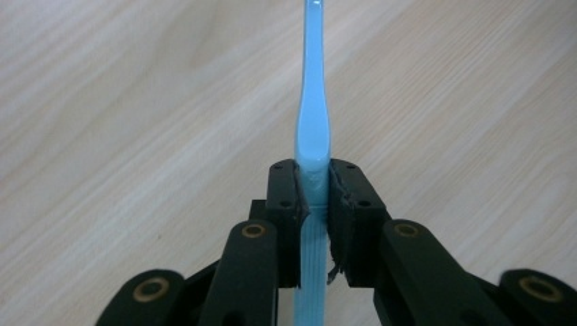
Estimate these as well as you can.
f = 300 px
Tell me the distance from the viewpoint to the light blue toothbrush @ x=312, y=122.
Depth: 8.4 cm.
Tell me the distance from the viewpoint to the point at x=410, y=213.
Depth: 15.2 cm.
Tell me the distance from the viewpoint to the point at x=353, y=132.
Depth: 15.7 cm.
